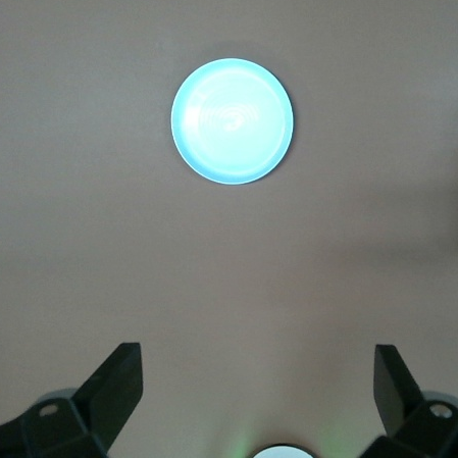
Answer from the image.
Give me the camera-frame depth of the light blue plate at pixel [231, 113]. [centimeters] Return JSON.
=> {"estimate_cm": 60.2}
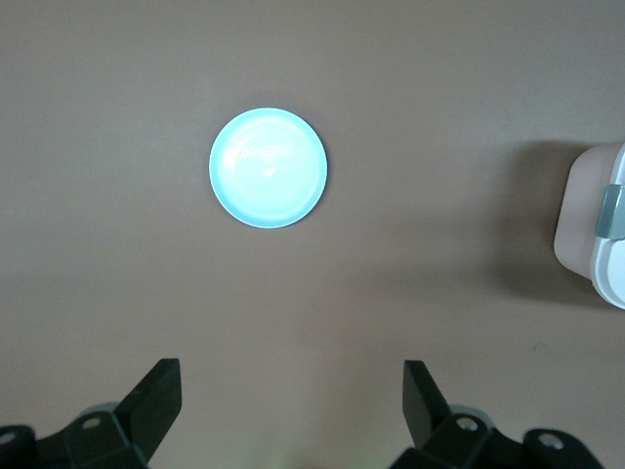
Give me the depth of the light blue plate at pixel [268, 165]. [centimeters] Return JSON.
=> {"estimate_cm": 60.1}
